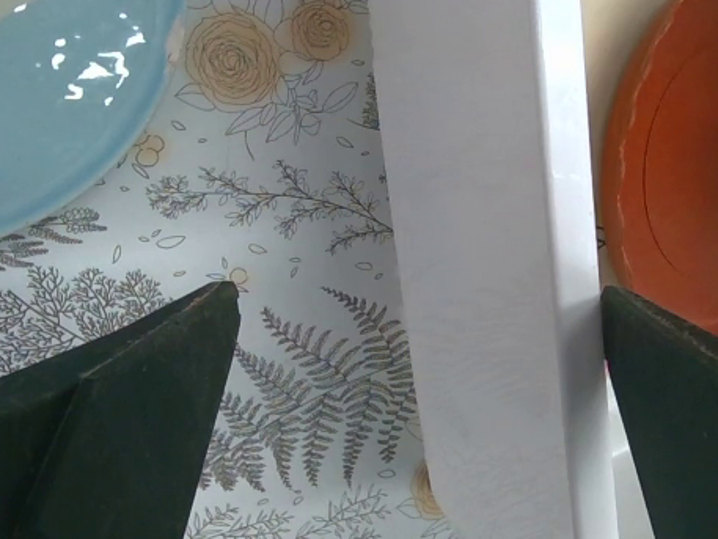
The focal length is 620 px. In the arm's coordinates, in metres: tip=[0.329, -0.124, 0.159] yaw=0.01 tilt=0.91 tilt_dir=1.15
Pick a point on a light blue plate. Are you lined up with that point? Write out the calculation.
Light blue plate: pixel (49, 69)
Where the gripper would land, going straight down: (271, 244)
Error right in the image ~ -0.082 m
Error up in the image ~ 0.070 m
Image right, in the arm's axes = (cos(yaw), sin(yaw)) = (cos(0.01), sin(0.01)) = (1.000, 0.010)
Image up, in the arm's axes = (-sin(yaw), cos(yaw)) = (-0.010, 1.000)
Move = error right * image right + error up * image up = -0.082 * (1.000, 0.010) + 0.070 * (-0.010, 1.000) = (-0.083, 0.069) m
Goal = tip + move = (0.329, -0.124) + (-0.083, 0.069) = (0.246, -0.055) m
Length of the move = sqrt((-0.083)**2 + 0.069**2) = 0.108 m
Lined up (within 0.02 m)? 0.108 >= 0.02, so no
